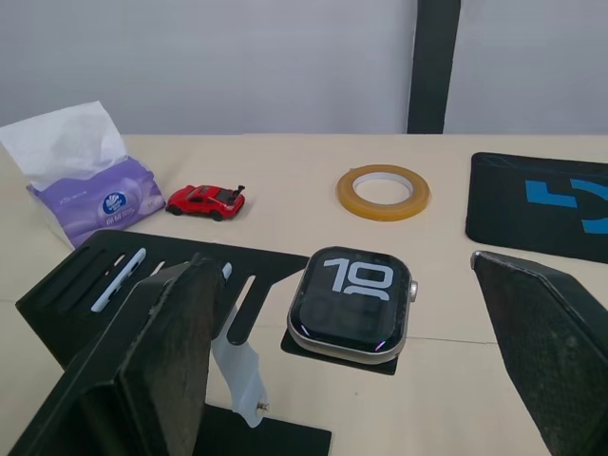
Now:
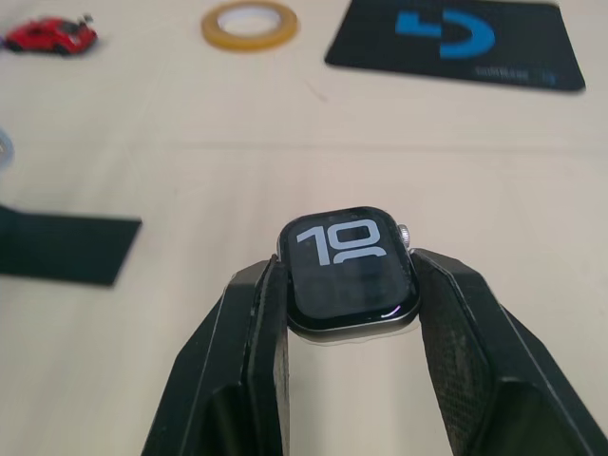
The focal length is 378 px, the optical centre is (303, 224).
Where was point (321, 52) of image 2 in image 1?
[460, 224]
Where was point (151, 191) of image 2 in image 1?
[328, 387]
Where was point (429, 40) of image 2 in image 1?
[567, 211]
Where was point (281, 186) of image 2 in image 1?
[464, 392]
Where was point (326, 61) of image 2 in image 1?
[468, 235]
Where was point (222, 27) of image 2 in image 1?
[359, 193]
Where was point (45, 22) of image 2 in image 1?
[205, 191]
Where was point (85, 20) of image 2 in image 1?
[239, 189]
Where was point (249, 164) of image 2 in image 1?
[422, 360]
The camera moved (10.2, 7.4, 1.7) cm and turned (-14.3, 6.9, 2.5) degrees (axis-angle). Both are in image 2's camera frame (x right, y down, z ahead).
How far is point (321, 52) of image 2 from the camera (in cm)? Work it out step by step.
In image 1: (460, 224)
Lens distortion: small
With the camera's turn undone = (460, 224) rotated by (14.3, -6.9, -2.5) degrees = (411, 124)
Shift in x = 411 − 321 = 90 px
Pixels from centre = 411 − 303 = 108 px
Depth = (focal length × move right − pixels from centre × move ahead) ÷ shift = (378 × 10.2 − 108 × 1.7) ÷ 90 = (3855.6 − 183.6) ÷ 90 = 3672 ÷ 90 = 40.8 cm
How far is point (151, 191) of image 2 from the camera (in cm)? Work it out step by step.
In image 1: (328, 387)
Lens distortion: small
With the camera's turn undone = (328, 387) rotated by (14.3, -6.9, -2.5) degrees = (287, 284)
Shift in x = 287 − 151 = 136 px
Pixels from centre = 287 − 303 = -16 px
Depth = (focal length × move right − pixels from centre × move ahead) ÷ shift = (378 × 10.2 − (-16) × 1.7) ÷ 136 = (3855.6 − (-27.2)) ÷ 136 = 3882.8 ÷ 136 = 28.6 cm
